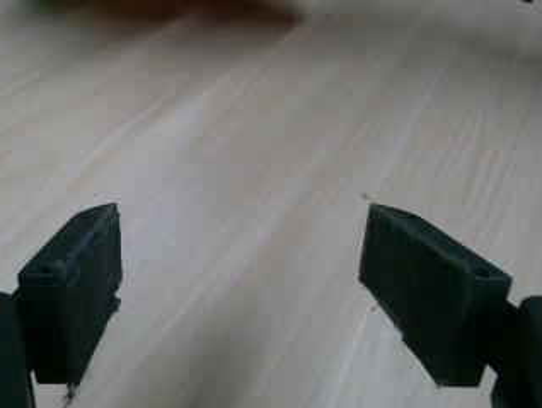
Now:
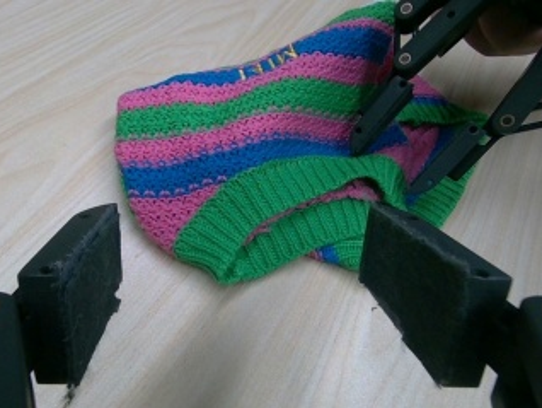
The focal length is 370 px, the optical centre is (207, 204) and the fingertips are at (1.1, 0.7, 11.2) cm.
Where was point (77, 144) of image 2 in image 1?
[82, 143]
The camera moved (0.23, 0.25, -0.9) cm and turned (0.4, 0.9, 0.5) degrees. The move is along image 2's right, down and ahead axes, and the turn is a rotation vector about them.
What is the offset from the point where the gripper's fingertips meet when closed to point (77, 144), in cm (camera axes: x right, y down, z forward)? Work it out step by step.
Match in image 1: (82, 143)
Lens distortion: small
Corrected for the turn = (82, 143) rotated by (-0.4, -0.9, -0.5) degrees = (75, 146)
Disparity in x = 75 − 77 = -2 px, too small to triangulate
Depth ≈ 18.9 cm
Right of the camera = (x − centre x) × depth / focal length = (77 − 207) × 18.9 / 370 = -6.6 cm
Down from the camera = (y − centre y) × depth / focal length = (144 − 204) × 18.9 / 370 = -3.1 cm
Offset = (right, down, depth) − fingertips = (-6.6, -3.1, 18.9) − (1.1, 0.7, 11.2) = (-7.7, -3.8, 7.7) cm
Would closing now pinch that exact spot? no
